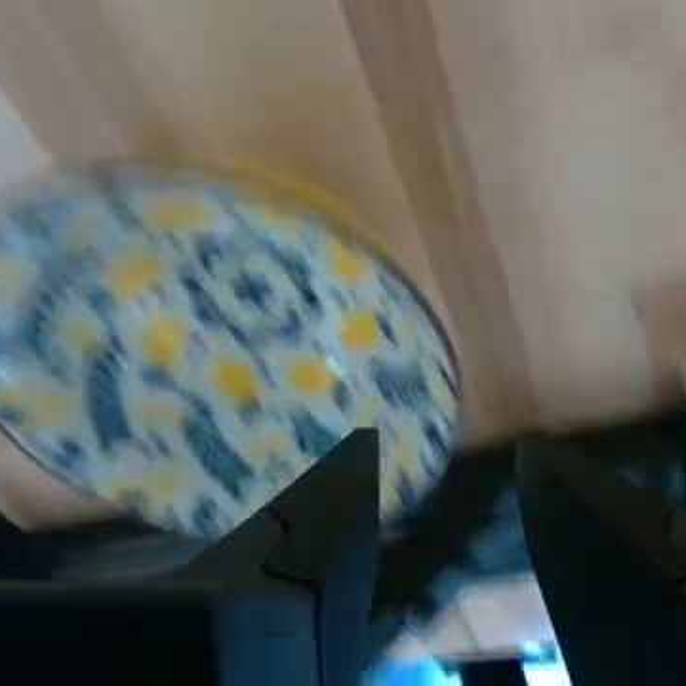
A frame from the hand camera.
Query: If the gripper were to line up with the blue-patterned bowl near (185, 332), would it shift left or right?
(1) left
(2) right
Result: 1
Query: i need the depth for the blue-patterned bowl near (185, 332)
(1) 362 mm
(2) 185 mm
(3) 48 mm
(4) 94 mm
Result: 2
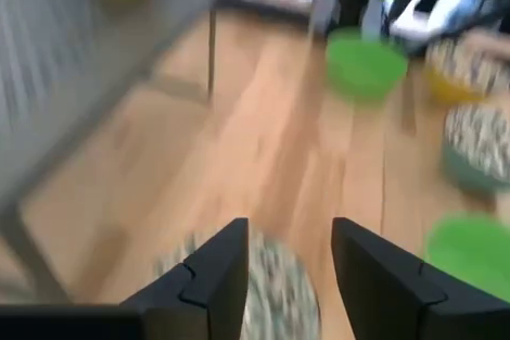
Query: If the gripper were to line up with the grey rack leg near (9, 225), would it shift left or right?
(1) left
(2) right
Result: 1
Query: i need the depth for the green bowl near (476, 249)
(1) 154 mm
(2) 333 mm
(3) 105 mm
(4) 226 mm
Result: 2
